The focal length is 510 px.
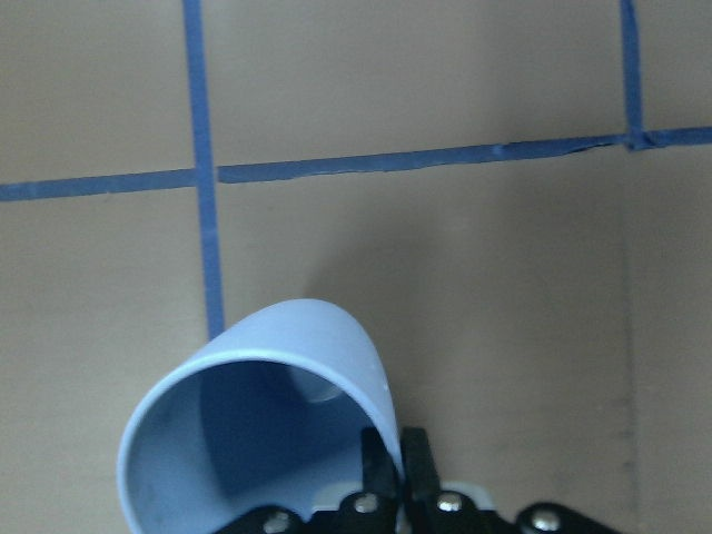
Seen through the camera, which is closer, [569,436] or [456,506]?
[456,506]

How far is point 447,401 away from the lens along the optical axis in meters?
0.29

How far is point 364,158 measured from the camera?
289mm

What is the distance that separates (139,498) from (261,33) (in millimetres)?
242

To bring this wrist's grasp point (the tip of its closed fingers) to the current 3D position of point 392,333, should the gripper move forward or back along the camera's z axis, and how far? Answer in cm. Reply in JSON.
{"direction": "forward", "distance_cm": 13.1}

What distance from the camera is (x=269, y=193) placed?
0.29m

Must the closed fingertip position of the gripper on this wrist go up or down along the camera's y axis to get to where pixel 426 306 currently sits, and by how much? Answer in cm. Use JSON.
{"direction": "up", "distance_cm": 3.6}

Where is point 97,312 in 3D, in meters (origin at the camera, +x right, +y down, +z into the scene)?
(-0.149, 0.026, 0.291)

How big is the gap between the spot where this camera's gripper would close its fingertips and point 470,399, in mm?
143

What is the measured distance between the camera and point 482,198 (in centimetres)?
29.0

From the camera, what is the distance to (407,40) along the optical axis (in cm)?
28.8

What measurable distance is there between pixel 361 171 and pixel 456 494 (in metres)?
0.20

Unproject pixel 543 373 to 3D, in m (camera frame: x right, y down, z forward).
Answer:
(0.104, 0.061, 0.292)

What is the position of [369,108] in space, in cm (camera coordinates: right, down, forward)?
(0.5, -8.9, 28.9)

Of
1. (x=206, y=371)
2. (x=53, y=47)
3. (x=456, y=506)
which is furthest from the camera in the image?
(x=53, y=47)

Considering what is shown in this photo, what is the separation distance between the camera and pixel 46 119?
11.36 inches

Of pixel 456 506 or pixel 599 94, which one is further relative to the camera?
pixel 599 94

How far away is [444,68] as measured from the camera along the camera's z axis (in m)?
0.29

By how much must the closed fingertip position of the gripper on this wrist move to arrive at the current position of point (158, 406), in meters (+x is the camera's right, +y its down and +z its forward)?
(-0.076, -0.014, 0.002)

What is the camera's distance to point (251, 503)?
0.580 ft

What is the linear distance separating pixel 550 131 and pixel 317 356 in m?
0.21

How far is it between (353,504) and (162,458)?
80mm

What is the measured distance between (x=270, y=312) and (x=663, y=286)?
0.725 feet

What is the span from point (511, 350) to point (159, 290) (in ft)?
0.66

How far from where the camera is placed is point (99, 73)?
288 mm

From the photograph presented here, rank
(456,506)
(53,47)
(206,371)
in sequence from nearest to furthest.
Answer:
(456,506) → (206,371) → (53,47)
